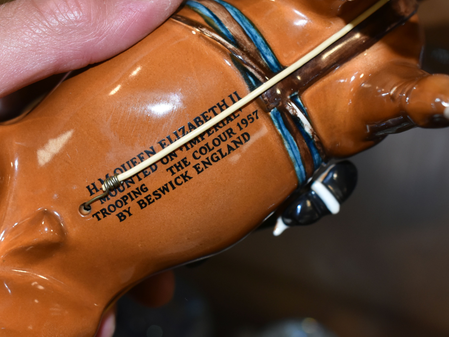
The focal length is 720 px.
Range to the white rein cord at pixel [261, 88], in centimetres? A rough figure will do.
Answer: 20 centimetres
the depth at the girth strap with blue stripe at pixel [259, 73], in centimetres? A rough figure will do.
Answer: 20 centimetres
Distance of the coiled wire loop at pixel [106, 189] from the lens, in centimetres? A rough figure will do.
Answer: 20 centimetres
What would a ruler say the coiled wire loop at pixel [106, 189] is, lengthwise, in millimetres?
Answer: 14 millimetres
